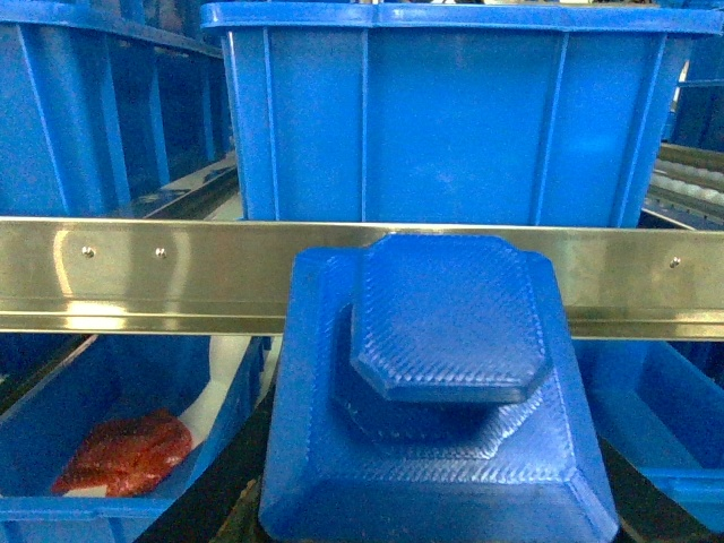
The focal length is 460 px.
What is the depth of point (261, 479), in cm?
6.3
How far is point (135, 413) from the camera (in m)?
0.97
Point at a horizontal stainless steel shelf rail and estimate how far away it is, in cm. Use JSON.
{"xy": [641, 272], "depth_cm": 34.8}
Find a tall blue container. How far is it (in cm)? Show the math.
Pixel: (386, 112)
Edges: (232, 109), (665, 117)
Span in pixels = √((665 - 232)² + (117 - 109)²) = 433 px
Real span ≈ 30.0 cm
Distance = focal length · real span / span in pixels = 460 · 30.0 / 433 = 31.9 cm
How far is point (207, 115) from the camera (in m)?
0.66
